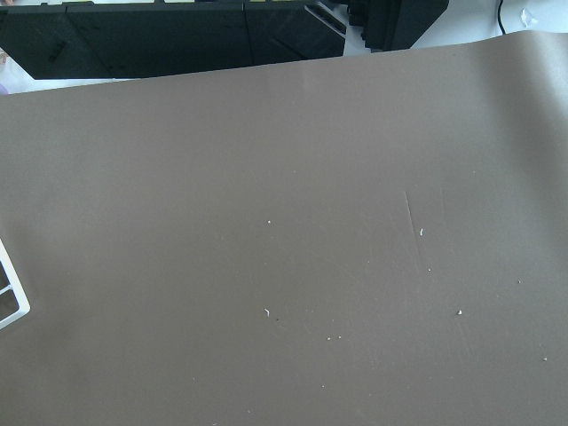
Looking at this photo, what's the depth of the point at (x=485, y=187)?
about 16.1 inches
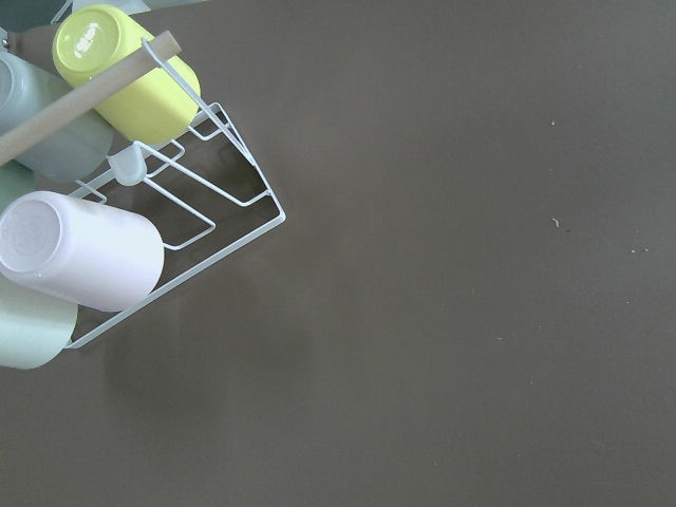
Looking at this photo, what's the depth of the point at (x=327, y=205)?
about 17.1 inches
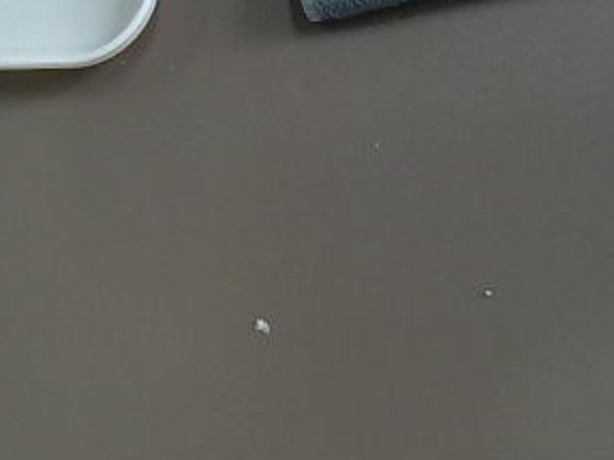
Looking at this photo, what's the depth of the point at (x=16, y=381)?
about 15.1 inches
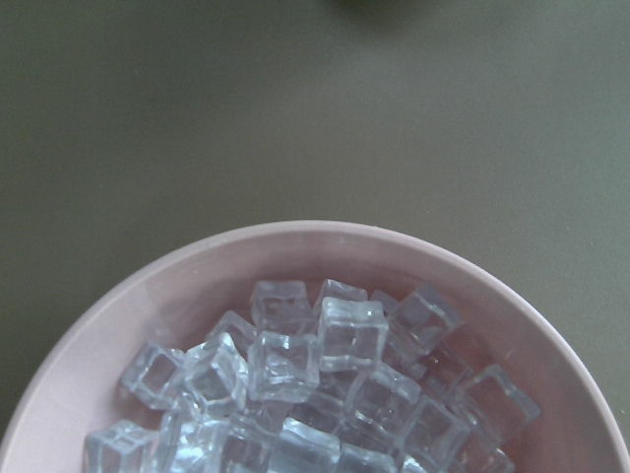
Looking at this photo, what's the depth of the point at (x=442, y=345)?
about 7.6 inches
